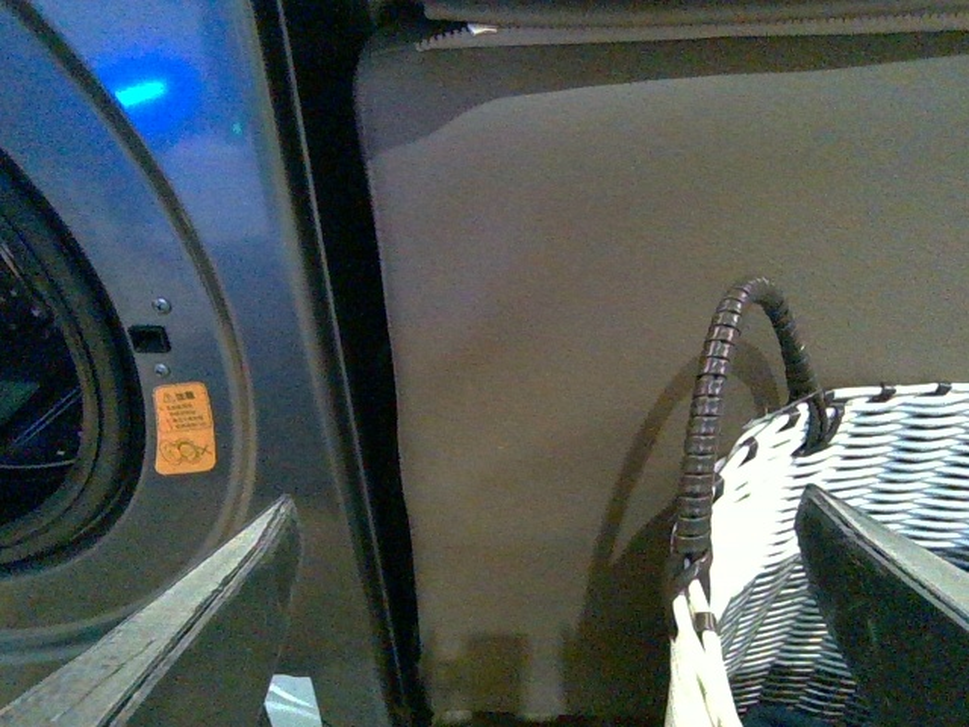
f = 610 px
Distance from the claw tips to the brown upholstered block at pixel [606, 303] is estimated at 8.3 inches.
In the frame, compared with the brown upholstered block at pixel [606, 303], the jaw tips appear lower.
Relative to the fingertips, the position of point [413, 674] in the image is lower.
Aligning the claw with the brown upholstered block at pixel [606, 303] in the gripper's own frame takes 2.0 inches right and 2.0 inches down.
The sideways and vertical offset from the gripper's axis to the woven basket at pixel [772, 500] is 5.2 inches right and 5.2 inches down.
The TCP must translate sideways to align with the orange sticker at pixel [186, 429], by 6.7 inches left.
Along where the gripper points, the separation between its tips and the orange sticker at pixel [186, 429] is 7.5 inches.
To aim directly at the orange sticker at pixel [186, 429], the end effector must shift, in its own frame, down.
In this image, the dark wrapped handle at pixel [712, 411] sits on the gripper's right.
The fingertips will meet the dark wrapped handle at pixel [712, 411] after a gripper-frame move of 2.5 inches right, 1.5 inches down and 3.4 inches forward.
